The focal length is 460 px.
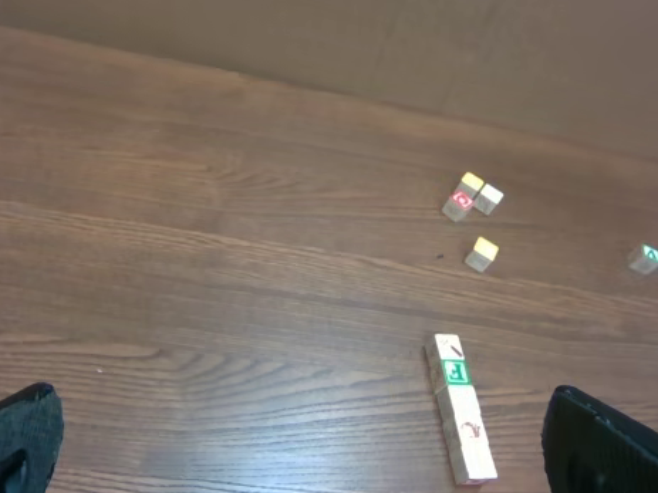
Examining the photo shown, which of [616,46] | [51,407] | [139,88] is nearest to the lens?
[51,407]

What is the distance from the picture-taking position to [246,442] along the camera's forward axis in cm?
43.1

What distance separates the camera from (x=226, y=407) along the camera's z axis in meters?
0.446

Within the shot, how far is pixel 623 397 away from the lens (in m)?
0.589

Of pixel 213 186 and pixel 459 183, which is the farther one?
pixel 459 183

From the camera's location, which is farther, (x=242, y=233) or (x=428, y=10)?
(x=428, y=10)

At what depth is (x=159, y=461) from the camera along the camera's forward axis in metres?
0.400

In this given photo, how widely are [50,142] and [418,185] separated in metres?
0.533

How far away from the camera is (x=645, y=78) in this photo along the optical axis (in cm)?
84.5

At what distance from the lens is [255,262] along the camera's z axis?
0.560 metres

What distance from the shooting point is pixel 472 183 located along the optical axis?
2.386ft

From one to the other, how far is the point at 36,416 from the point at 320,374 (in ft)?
1.431

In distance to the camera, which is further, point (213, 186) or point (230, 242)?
point (213, 186)

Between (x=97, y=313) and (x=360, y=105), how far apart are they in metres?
0.570

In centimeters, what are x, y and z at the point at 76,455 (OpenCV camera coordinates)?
(-21.9, 18.1, 38.3)

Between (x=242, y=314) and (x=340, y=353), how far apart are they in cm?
11.7

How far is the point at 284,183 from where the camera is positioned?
25.92 inches

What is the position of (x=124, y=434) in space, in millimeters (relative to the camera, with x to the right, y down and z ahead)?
(-185, 170, 404)

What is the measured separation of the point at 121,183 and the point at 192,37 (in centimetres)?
33.3

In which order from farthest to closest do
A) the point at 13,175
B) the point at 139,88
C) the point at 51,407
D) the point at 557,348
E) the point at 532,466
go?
the point at 139,88 → the point at 557,348 → the point at 13,175 → the point at 532,466 → the point at 51,407

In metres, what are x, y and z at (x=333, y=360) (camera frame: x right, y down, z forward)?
(0.004, 0.125, 0.510)

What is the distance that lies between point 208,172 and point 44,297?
0.266 meters

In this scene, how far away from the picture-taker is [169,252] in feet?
1.751
